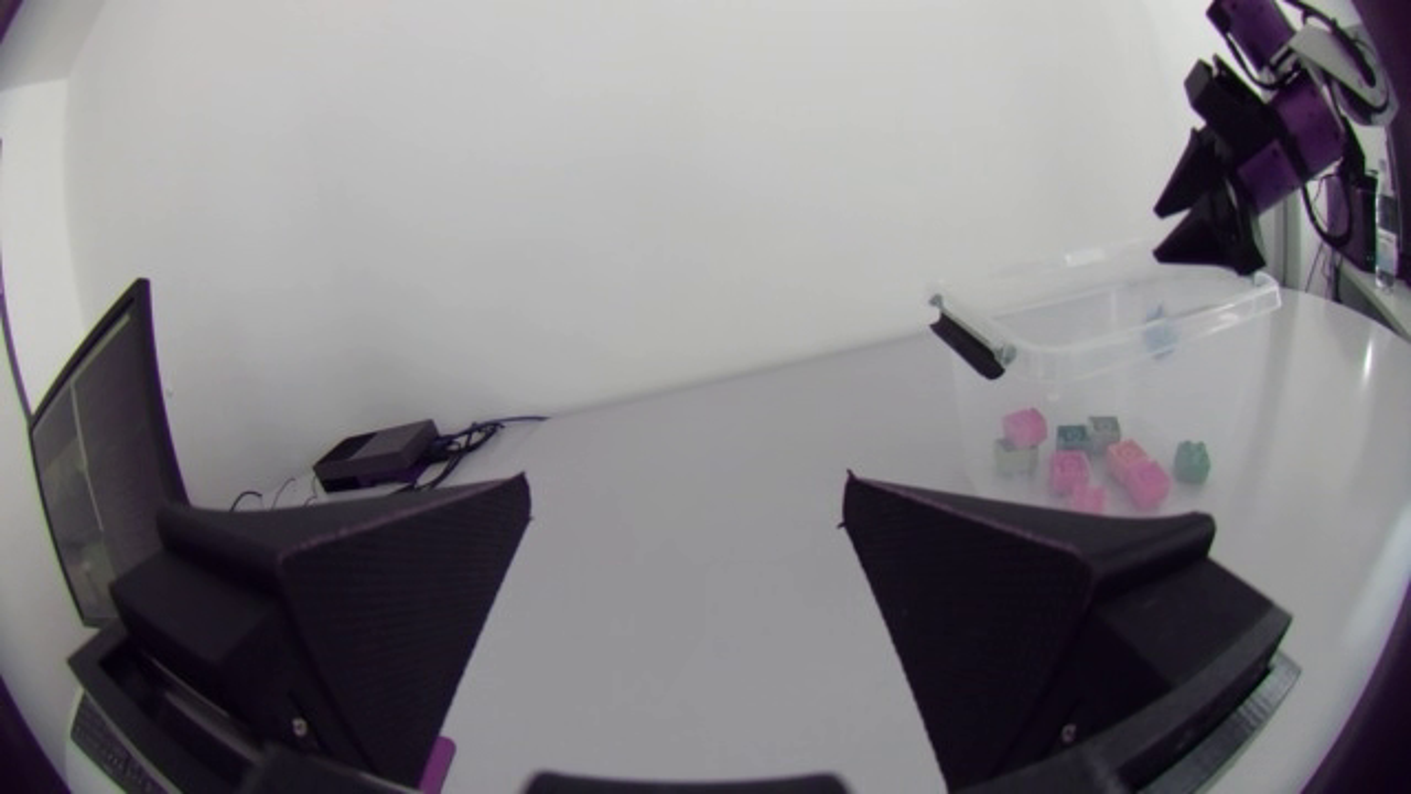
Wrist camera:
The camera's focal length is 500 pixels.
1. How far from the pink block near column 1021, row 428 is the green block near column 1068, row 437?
37 millimeters
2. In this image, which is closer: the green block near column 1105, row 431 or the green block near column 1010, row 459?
the green block near column 1105, row 431
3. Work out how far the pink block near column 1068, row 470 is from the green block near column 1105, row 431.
47 millimeters
